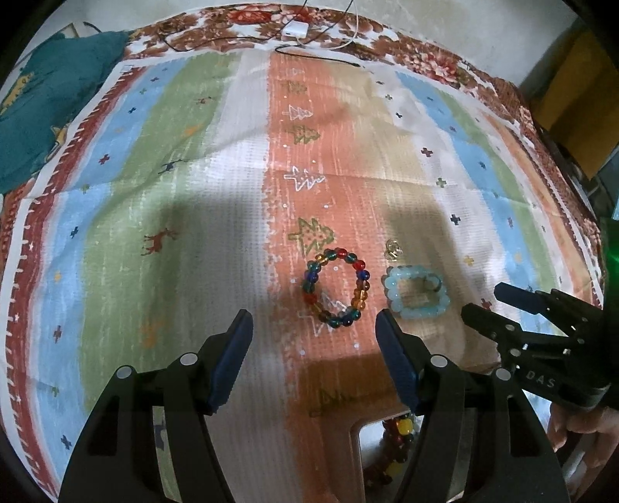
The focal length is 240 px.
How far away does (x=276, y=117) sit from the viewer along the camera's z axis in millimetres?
276

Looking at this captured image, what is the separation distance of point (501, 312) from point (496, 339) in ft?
0.49

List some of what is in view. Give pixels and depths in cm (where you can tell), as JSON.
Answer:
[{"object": "multicoloured bead bracelet", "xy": [335, 288]}, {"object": "teal cushion", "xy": [50, 104]}, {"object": "metal box", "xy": [357, 437], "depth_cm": 9.6}, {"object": "yellowish box", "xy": [576, 92]}, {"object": "pale blue bead bracelet", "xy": [416, 296]}]

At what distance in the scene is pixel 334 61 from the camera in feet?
1.30

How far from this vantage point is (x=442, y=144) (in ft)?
1.07

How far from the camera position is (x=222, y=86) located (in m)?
0.29

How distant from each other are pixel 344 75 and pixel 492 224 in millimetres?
386

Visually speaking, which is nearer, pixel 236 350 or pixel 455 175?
pixel 236 350

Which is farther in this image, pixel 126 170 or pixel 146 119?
pixel 146 119

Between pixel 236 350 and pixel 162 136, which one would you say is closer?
pixel 236 350

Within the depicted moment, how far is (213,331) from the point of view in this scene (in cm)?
16.1

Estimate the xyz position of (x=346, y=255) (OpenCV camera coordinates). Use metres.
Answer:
(0.029, 0.000, 0.212)

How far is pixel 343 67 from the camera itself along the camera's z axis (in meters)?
0.39

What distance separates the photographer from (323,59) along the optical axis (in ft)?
1.28

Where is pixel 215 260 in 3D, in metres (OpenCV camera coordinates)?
(-0.082, 0.004, 0.185)

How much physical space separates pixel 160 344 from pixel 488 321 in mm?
243

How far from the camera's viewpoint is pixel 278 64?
0.34 metres

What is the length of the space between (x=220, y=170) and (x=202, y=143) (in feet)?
0.18
